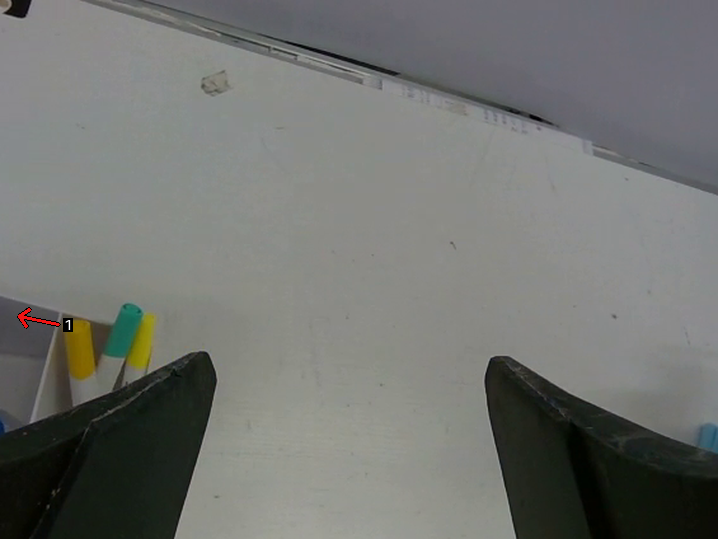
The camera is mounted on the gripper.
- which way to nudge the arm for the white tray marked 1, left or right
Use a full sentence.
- Relative to my fingers, the white tray marked 1 is on my left.
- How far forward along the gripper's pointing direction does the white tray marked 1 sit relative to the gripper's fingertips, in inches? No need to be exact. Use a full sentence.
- The approach-axis offset between the TCP and the white tray marked 1 is 3 inches.
